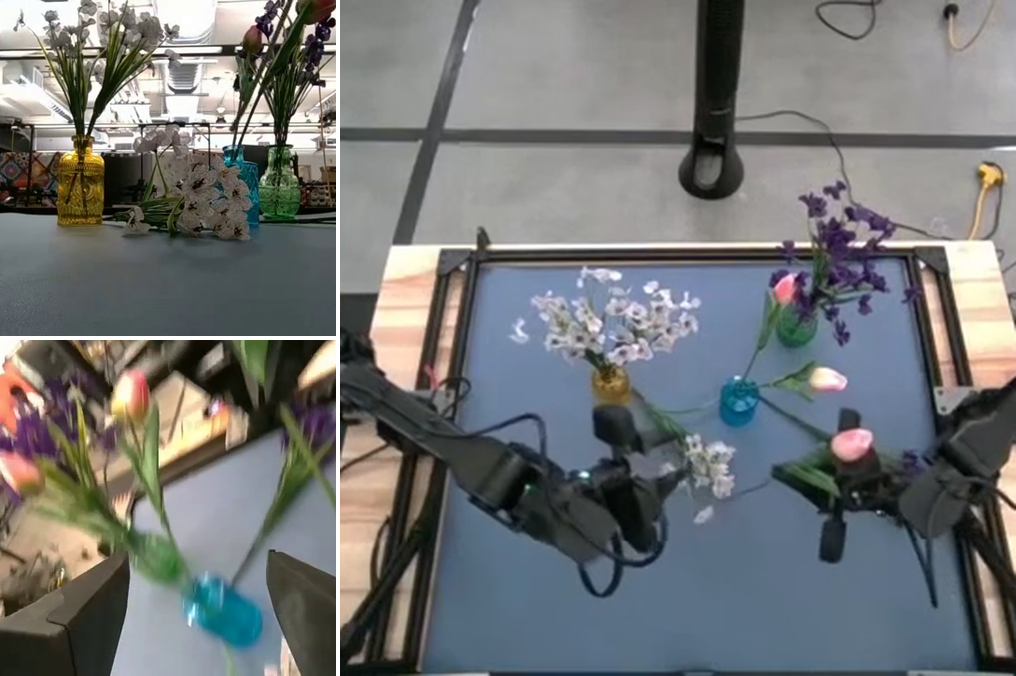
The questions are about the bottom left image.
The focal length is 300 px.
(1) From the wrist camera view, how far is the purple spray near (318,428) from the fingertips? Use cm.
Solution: About 41.3 centimeters.
